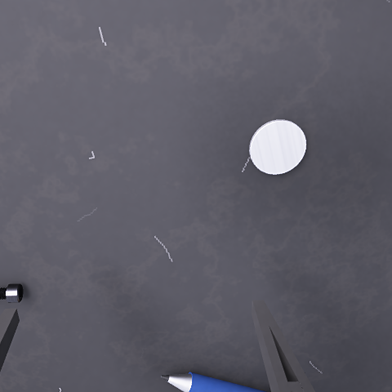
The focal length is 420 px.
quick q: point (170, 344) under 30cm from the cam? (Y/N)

Y

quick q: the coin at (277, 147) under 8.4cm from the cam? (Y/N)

N

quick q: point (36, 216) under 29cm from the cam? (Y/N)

Y

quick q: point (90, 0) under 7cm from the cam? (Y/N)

N

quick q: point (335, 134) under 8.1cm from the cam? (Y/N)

N

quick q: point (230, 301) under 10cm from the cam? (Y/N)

N

